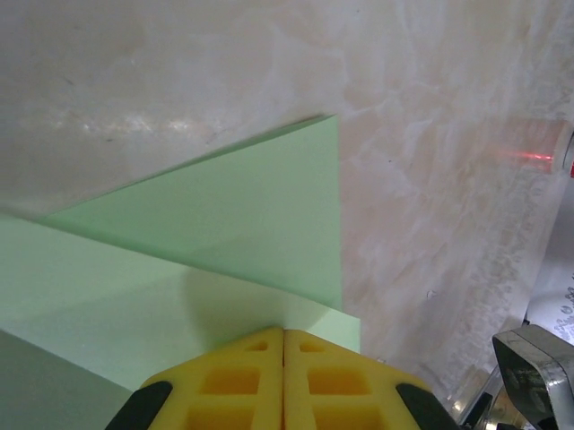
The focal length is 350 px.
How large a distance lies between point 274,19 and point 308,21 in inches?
0.41

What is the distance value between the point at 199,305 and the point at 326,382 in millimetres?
32

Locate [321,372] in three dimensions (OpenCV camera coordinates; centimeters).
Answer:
(0.8, 3.1, 7.1)

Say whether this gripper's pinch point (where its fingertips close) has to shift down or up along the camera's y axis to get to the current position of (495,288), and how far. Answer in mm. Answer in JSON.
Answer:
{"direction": "down", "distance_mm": 32}

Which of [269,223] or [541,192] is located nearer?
[269,223]

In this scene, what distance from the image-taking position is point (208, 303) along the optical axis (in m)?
0.082

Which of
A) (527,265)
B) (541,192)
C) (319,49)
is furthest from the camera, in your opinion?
(527,265)

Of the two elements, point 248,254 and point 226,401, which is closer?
point 226,401

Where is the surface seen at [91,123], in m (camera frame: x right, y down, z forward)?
(-0.030, -0.015, 0.055)

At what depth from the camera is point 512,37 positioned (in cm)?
17.8

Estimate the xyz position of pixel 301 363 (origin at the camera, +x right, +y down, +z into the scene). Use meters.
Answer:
(0.004, 0.030, 0.072)

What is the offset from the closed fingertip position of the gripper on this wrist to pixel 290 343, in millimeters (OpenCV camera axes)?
(1, -6, -13)

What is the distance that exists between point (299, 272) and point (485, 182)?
0.544ft

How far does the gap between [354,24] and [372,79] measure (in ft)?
0.057

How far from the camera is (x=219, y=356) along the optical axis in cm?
7.4

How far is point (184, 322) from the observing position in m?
0.079

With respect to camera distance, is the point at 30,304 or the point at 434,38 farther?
the point at 434,38

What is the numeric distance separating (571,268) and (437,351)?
18.50 inches

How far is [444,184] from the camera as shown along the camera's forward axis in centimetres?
16.6

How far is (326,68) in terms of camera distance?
89 millimetres

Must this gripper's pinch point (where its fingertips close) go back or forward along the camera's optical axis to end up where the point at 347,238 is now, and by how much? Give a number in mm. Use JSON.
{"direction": "forward", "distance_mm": 24}

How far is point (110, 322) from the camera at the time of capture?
0.219 feet

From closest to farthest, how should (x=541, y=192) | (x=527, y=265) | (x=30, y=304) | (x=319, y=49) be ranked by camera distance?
1. (x=30, y=304)
2. (x=319, y=49)
3. (x=541, y=192)
4. (x=527, y=265)

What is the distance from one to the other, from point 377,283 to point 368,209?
0.122 feet

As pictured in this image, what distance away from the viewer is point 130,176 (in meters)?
0.062

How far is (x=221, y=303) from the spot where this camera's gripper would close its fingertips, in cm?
2.2

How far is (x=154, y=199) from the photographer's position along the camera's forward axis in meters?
0.066
